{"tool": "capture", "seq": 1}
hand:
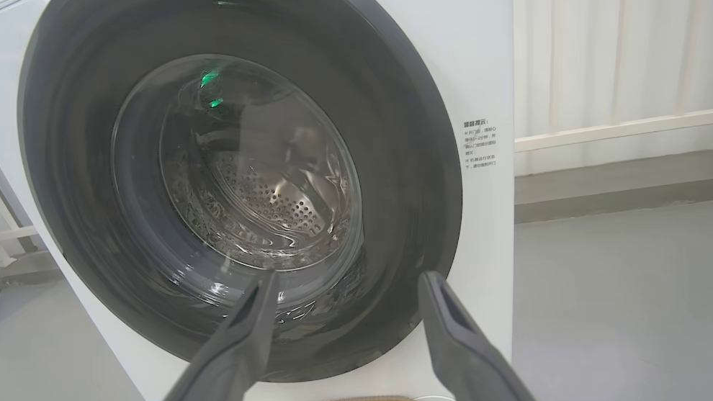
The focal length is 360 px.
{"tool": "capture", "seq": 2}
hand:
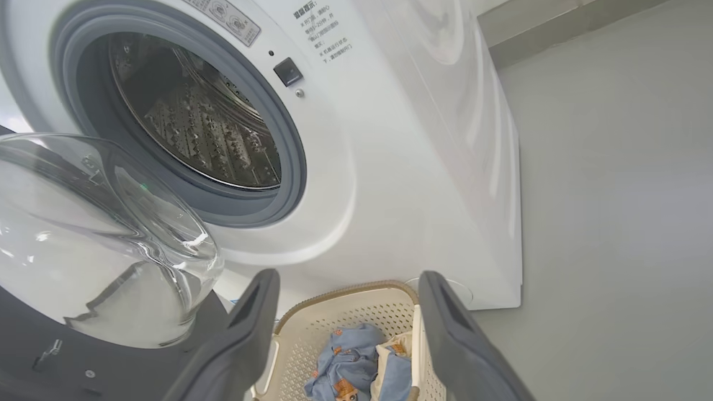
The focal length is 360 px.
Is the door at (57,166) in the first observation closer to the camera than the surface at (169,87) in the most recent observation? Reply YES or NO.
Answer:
YES
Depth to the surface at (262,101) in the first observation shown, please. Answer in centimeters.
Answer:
Around 38.5 cm
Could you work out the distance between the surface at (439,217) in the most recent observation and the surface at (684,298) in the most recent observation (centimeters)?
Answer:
Around 33.2 cm
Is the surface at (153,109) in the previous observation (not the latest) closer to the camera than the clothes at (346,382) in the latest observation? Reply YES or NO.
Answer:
YES
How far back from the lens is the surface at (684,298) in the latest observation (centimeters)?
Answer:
Around 43.8 cm
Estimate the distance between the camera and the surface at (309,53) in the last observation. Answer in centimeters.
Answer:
Around 31.9 cm
